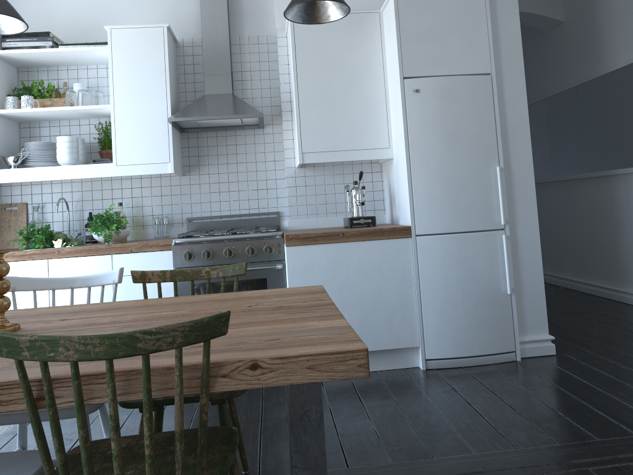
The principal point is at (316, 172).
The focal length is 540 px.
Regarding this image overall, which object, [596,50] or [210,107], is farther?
[596,50]

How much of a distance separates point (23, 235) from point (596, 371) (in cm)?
387

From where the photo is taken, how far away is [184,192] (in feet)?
13.4

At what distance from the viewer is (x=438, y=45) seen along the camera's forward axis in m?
3.47

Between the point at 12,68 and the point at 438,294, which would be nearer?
the point at 438,294

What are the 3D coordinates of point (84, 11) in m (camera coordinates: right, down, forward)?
(-1.76, -1.22, 4.13)

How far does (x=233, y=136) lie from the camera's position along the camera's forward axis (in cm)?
416

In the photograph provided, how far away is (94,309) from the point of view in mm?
1962

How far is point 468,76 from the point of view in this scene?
3.45 meters

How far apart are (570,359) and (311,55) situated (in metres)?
2.54

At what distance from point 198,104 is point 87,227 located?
1204 millimetres

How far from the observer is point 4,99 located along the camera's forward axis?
381cm

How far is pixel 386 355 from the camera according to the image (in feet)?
11.1

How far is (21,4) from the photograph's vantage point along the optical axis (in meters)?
4.09

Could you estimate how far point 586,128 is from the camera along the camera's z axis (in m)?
5.27

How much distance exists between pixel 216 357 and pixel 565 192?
5.38 m

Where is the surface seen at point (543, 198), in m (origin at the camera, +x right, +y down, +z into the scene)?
(2.59, 0.29, 6.23)

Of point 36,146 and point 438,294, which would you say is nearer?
point 438,294

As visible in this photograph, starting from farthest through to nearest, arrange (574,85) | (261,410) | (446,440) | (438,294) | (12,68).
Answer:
(574,85), (12,68), (438,294), (261,410), (446,440)

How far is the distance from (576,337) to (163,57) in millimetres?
3486

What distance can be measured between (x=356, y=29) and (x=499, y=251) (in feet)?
5.75

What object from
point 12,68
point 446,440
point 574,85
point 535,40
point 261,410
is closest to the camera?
point 446,440

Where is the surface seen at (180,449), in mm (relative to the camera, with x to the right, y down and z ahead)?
(-278, 563, 1108)
